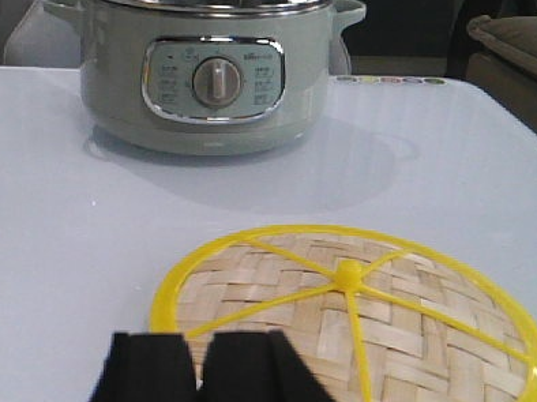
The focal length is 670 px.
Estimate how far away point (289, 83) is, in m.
0.583
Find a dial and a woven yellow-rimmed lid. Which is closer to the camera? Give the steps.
Dial: at (216, 76), depth ≈ 54.9 cm
Woven yellow-rimmed lid: at (428, 353), depth ≈ 34.2 cm
Depths: 34.2 < 54.9
Answer: woven yellow-rimmed lid
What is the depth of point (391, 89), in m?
0.837
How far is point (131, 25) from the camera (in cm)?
55.7
